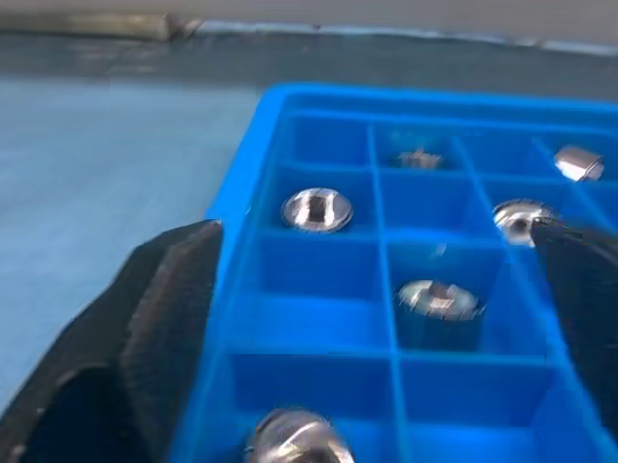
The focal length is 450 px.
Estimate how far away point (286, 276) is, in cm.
19.7
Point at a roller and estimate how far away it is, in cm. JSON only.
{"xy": [295, 437], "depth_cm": 11.7}
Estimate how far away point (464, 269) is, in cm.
19.5
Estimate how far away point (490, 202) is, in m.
0.24
